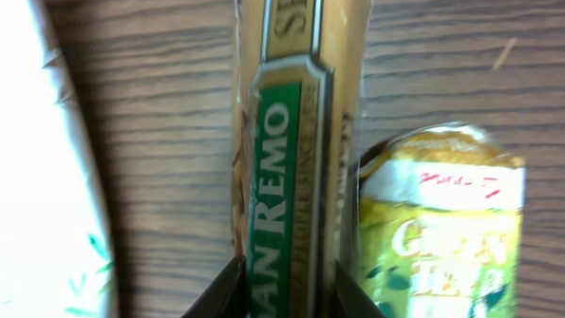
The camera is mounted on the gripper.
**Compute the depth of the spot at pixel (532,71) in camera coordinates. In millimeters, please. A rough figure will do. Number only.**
148

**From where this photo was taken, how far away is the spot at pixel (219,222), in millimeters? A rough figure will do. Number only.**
157

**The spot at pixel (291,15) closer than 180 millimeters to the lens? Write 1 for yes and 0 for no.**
1

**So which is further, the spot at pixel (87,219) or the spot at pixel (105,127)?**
spot at pixel (105,127)

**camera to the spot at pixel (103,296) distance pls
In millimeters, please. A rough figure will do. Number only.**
133

